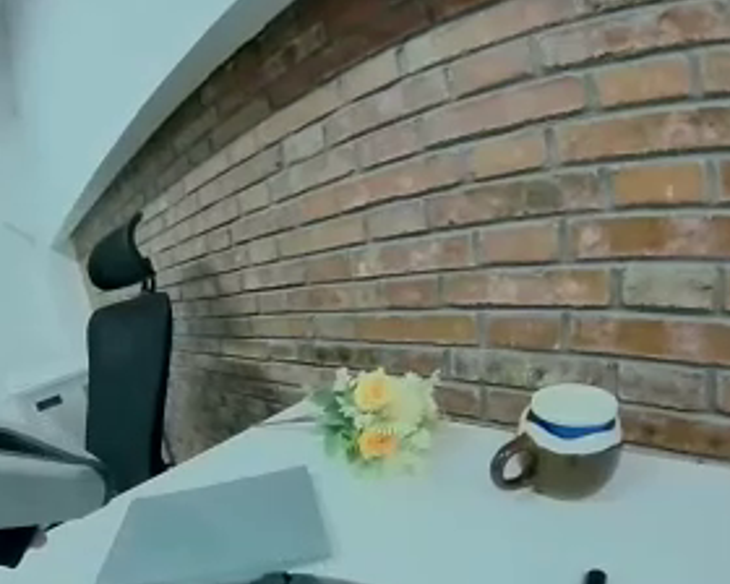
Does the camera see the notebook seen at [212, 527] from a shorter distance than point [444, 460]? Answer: Yep.
